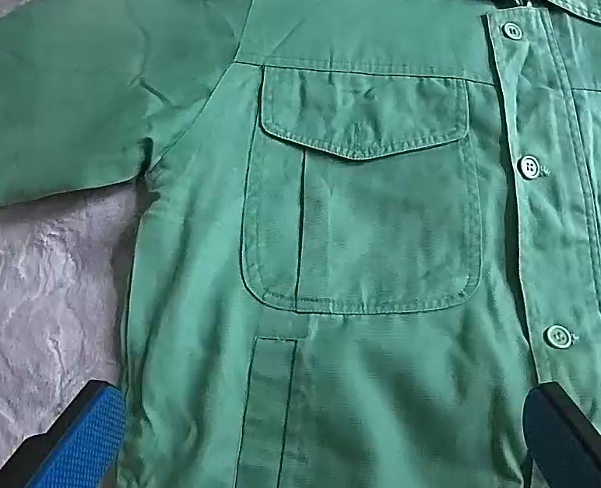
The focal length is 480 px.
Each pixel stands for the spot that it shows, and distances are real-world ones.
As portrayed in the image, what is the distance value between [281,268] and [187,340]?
2.95 inches

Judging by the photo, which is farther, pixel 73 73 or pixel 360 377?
pixel 73 73

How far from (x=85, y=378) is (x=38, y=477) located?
245mm

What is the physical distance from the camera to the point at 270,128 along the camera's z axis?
13.41 inches

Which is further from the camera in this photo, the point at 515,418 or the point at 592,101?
the point at 592,101

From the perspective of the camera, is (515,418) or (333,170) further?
(333,170)

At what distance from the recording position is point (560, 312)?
0.879 feet

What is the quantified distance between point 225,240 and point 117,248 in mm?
82

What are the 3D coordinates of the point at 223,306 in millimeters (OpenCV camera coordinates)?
(-48, 39, 298)

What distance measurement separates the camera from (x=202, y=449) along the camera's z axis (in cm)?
26.2

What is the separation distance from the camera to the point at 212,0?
1.215 ft

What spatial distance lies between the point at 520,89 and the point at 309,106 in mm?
163

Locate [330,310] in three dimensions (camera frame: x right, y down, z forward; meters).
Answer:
(0.018, 0.040, 0.291)

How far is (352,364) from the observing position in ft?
0.898

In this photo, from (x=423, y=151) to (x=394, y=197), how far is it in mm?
42

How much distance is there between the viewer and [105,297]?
316 mm

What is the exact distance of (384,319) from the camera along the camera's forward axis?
0.283 meters

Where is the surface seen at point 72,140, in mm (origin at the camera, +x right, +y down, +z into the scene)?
(-181, -82, 345)

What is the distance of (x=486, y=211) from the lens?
0.302 metres

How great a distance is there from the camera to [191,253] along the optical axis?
0.307m

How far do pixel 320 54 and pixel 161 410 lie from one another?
0.279 m
